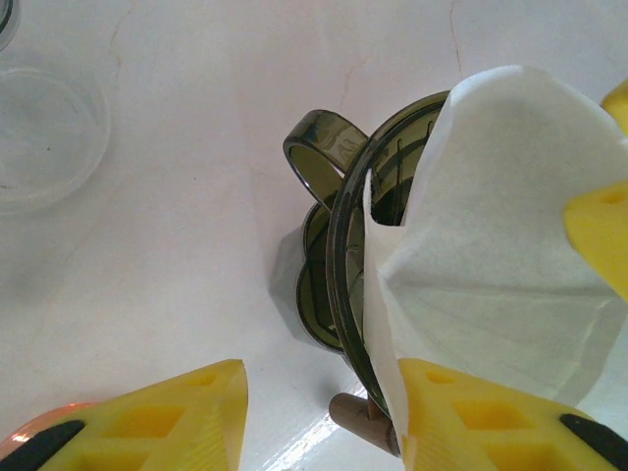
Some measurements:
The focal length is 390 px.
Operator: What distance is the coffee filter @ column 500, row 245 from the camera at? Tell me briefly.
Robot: Approximately 137 mm.
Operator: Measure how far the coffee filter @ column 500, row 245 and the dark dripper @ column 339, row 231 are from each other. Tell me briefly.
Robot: roughly 69 mm
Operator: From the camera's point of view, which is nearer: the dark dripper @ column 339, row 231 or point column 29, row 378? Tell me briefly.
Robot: the dark dripper @ column 339, row 231
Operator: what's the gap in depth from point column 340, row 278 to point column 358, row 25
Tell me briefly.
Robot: 209 mm more distance.
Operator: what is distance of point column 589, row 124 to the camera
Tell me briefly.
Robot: 108 mm.
